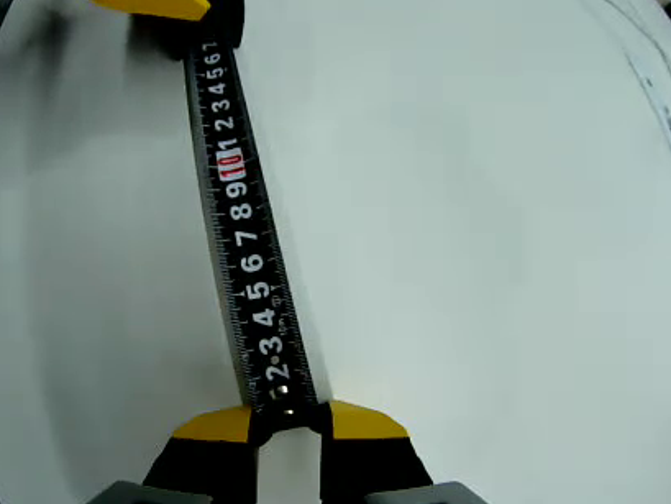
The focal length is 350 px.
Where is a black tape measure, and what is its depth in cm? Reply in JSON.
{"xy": [273, 370], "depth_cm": 11.1}
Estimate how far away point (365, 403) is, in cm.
12.6
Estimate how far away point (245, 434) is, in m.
0.080
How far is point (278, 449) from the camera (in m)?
0.121
